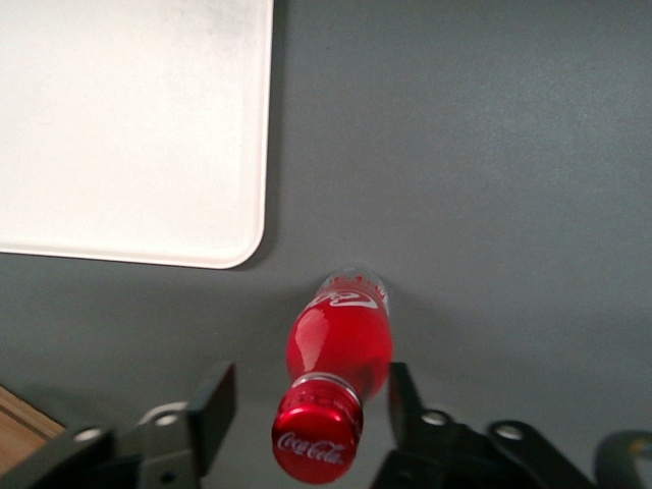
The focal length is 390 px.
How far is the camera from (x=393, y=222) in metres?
0.29

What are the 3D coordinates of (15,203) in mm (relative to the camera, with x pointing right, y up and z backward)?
(-254, 34, -313)

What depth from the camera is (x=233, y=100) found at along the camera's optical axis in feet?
0.96

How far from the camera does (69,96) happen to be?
0.991 ft

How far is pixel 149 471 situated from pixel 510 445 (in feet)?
0.26

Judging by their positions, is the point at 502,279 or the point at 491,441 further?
the point at 502,279

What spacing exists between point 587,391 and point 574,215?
13.2 centimetres

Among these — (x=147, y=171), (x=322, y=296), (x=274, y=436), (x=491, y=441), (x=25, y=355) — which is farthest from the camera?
(x=25, y=355)

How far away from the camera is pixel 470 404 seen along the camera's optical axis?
29.7cm

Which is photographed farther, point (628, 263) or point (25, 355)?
point (25, 355)

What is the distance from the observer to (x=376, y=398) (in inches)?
11.95

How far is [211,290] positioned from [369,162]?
0.512 feet

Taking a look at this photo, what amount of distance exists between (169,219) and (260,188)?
76mm

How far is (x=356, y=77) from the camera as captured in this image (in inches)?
11.17

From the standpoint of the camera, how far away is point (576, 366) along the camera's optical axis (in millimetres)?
288

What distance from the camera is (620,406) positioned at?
0.945 feet

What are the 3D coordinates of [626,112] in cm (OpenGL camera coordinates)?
(20.6, 9.2, -27.1)

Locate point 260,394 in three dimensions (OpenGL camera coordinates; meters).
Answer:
(-0.056, -0.119, -0.310)

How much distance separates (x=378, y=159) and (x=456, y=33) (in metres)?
0.10

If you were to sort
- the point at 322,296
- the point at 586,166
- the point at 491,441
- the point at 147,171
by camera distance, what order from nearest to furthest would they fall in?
the point at 491,441
the point at 322,296
the point at 586,166
the point at 147,171

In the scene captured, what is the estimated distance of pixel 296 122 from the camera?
29.0 centimetres

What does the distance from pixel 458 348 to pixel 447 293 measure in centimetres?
4.3

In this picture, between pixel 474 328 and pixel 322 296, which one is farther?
pixel 474 328
